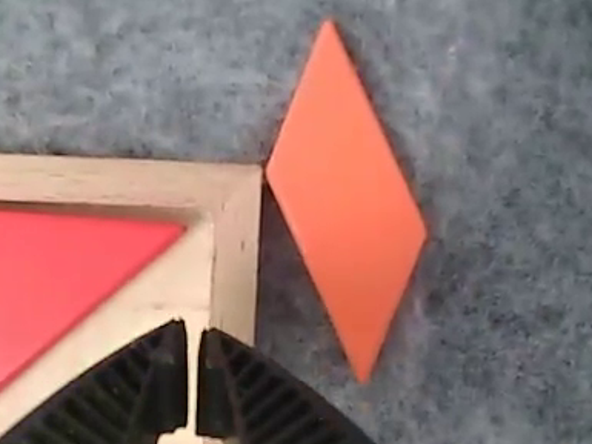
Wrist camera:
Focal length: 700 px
Q1. what's the real distance the orange parallelogram at (346, 205) to pixel (368, 417)
A) 10.3 cm
B) 4.7 cm
C) 1.0 cm
D) 2.2 cm
A1. B) 4.7 cm

Q2. Say whether pixel (555, 329) is located less than 6.7 cm from the camera that shot this.
A) Yes
B) No
A2. B) No

Q3. What's the range from the camera to the orange parallelogram at (346, 205)?
A) 45.3 cm
B) 26.1 cm
C) 15.1 cm
D) 78.6 cm
A3. C) 15.1 cm

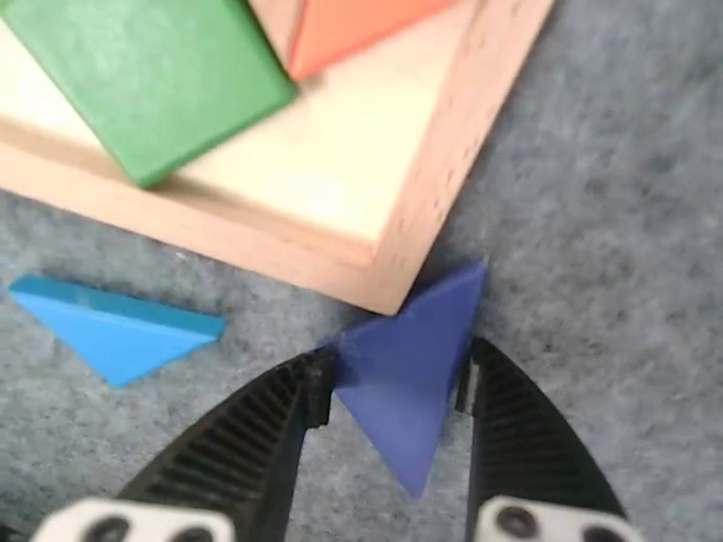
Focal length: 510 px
Q4. what's the real distance pixel (146, 273) to pixel (145, 203)
A) 1.0 cm
B) 2.2 cm
A4. B) 2.2 cm

Q5. Say whether the light blue triangle at (119, 329) is located less than 20 cm from the camera that shot this.
A) No
B) Yes
A5. B) Yes

Q6. What's the range from the camera to the tray at (452, 147)?
A) 8.8 cm
B) 2.1 cm
C) 4.3 cm
D) 17.9 cm
A6. A) 8.8 cm

